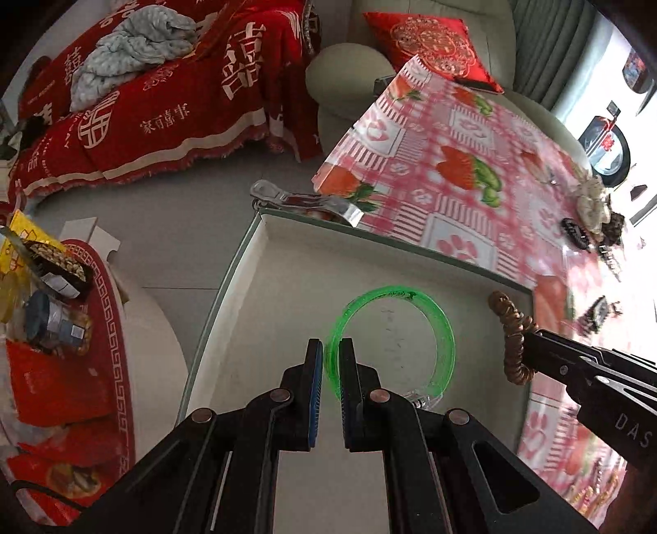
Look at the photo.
Along the camera's viewing axis, the surface at column 189, row 197 is 840 millimetres out.
The surface at column 184, row 111 lies at roughly 599 millimetres from the camera.
Seen from the camera, the surface at column 381, row 95 lies further off than the surface at column 415, row 331 by about 84 millimetres.
Out of the surface at column 449, row 242 and the surface at column 344, row 460, closest to the camera is the surface at column 344, row 460.
In this image, the depth of the surface at column 329, row 166 is roughly 213 millimetres.
